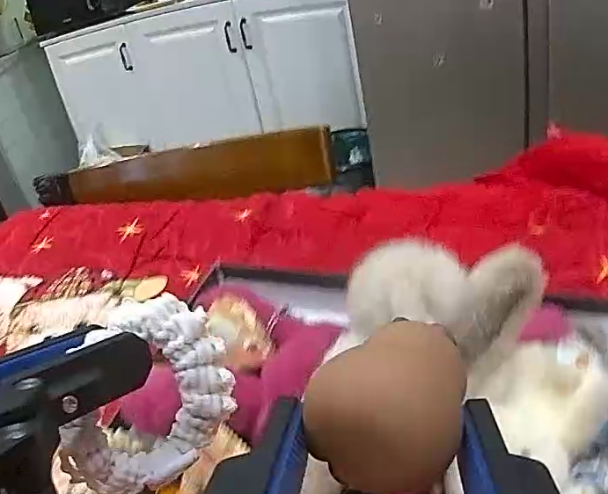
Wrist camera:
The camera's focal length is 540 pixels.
The range from the camera to the surface at 384,37 is 1.15 meters.
The range from the camera to the surface at 494,180 is 0.49 meters.
The range from the camera to the surface at 260,36 is 1.64 meters.
